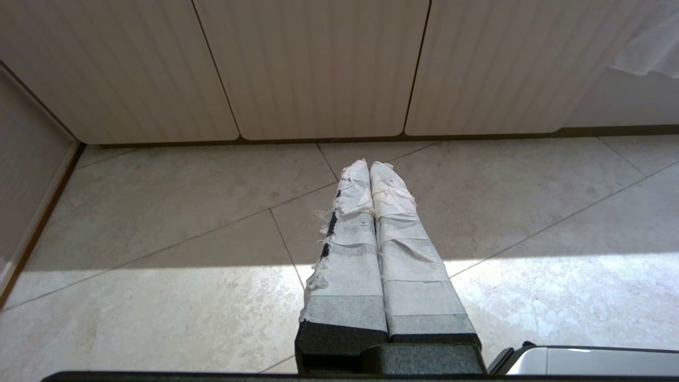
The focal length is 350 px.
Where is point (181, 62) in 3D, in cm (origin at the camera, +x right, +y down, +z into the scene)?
(-33.0, -28.1, 71.1)

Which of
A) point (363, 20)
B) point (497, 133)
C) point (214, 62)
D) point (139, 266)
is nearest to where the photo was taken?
point (363, 20)

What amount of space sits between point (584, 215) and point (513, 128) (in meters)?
0.28

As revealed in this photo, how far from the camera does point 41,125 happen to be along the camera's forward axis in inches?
33.76

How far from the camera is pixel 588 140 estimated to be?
0.99m

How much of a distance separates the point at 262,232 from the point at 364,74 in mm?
437

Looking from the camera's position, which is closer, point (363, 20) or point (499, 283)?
point (363, 20)

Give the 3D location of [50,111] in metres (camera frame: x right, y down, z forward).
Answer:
(-0.704, -0.210, 0.830)

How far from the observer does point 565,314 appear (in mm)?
727

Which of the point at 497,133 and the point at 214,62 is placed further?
the point at 497,133

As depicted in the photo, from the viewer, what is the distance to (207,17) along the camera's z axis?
2.076ft

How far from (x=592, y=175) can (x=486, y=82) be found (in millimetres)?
424

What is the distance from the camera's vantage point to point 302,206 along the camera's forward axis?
2.883 ft

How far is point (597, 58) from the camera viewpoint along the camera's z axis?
73.7 centimetres

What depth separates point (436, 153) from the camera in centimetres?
97.3

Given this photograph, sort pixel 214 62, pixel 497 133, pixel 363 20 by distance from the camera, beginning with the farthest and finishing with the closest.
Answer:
pixel 497 133, pixel 214 62, pixel 363 20

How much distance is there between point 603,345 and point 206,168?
1.01 metres

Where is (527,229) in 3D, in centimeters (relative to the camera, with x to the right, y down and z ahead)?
(45.5, 7.9, 83.7)

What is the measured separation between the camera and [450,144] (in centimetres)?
99.0

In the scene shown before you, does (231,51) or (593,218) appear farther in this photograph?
(593,218)

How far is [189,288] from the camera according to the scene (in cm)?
76.6

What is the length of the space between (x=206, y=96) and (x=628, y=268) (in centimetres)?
104.5

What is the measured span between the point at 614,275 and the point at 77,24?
4.011 ft
